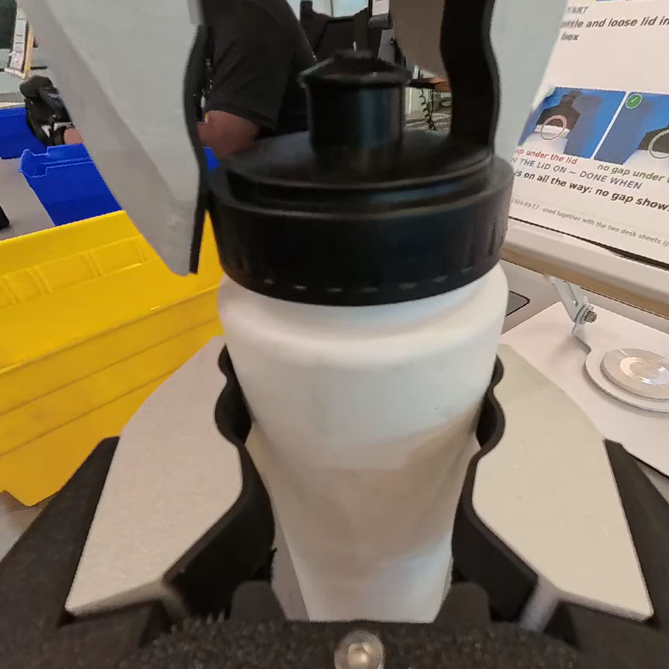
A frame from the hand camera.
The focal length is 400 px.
1. Depth of point column 574, row 88 from the viewer? I need it in m. Answer in JSON.
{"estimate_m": 0.248}
2. What depth does the camera see point column 243, row 169 at? I need it in m. Answer in JSON.
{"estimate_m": 0.077}
3. What distance separates point column 46, row 317 from the camera? I need it in m. Answer in JSON.
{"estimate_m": 0.409}
